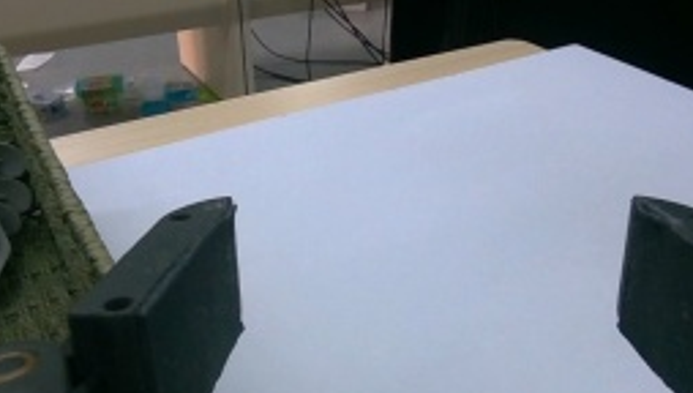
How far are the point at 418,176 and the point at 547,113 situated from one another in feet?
0.58

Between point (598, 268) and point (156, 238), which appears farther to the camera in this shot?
point (598, 268)

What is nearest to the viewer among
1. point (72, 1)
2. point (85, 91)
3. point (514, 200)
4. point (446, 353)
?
point (446, 353)

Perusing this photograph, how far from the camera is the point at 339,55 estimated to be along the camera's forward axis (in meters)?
2.10

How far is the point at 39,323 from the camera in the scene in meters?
0.32

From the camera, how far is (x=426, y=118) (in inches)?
20.90

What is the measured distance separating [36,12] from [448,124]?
1.38m

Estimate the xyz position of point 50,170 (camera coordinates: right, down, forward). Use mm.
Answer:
(-108, -10, 222)

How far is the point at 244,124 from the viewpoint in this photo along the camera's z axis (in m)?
0.55

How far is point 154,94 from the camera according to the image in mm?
2031

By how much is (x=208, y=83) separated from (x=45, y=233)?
1787 mm

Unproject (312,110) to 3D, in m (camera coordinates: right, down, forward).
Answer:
(-0.030, -0.078, 0.538)

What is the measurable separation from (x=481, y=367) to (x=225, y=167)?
0.25 meters

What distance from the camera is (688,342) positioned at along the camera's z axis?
0.08m

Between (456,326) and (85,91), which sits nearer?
(456,326)

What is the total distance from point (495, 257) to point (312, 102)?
0.29 metres

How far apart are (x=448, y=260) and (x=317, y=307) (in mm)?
90

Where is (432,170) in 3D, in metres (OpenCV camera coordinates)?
(0.067, -0.020, 0.456)

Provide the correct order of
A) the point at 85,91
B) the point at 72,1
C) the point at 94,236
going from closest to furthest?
the point at 94,236 < the point at 72,1 < the point at 85,91

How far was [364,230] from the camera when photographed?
39.2 centimetres

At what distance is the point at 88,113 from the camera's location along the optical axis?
1950 millimetres

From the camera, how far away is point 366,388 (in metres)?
0.28

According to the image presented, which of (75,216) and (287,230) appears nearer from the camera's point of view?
(75,216)
